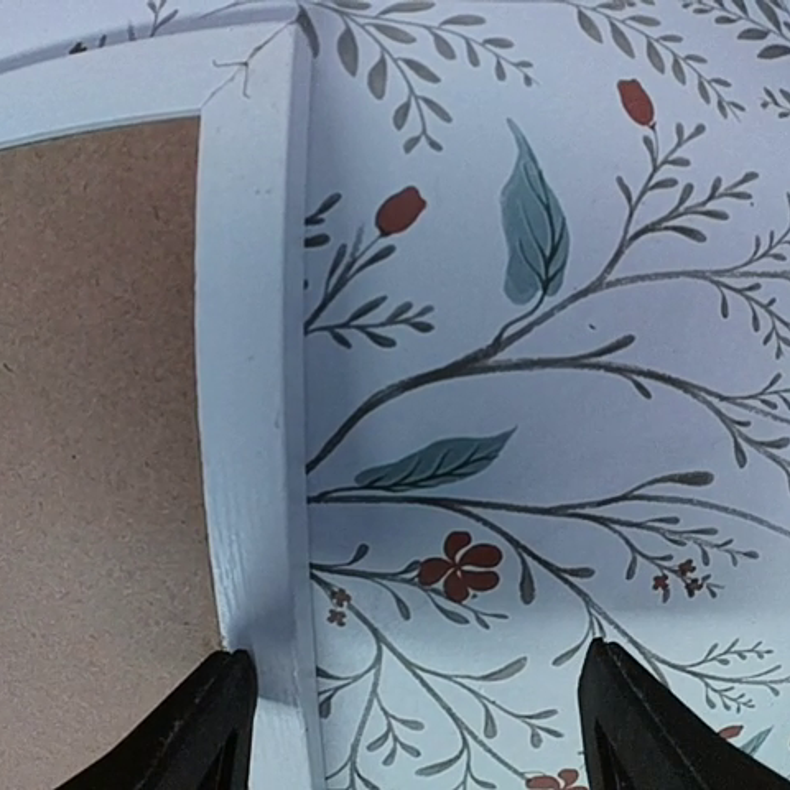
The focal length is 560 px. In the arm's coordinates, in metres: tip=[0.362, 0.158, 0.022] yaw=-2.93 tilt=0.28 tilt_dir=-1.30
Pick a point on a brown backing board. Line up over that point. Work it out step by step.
Brown backing board: at (48, 601)
Going straight down, the gripper lands at: (416, 632)
Gap right in the image ≈ -0.081 m
Gap up in the image ≈ 0.008 m
Image right, in the arm's axes = (cos(yaw), sin(yaw)) = (cos(-2.93), sin(-2.93)) = (-0.978, -0.210)
Image up, in the arm's axes = (-sin(yaw), cos(yaw)) = (0.210, -0.978)
Move = gap right × image right + gap up × image up = -0.081 × (-0.978, -0.210) + 0.008 × (0.210, -0.978) = (0.081, 0.009) m
New position = tip + move = (0.362, 0.158) + (0.081, 0.009) = (0.443, 0.167) m
Distance to move = √(0.081² + 0.009²) = 0.081 m
Lined up before the move (within 0.02 m)? 0.081 ≥ 0.02, so no
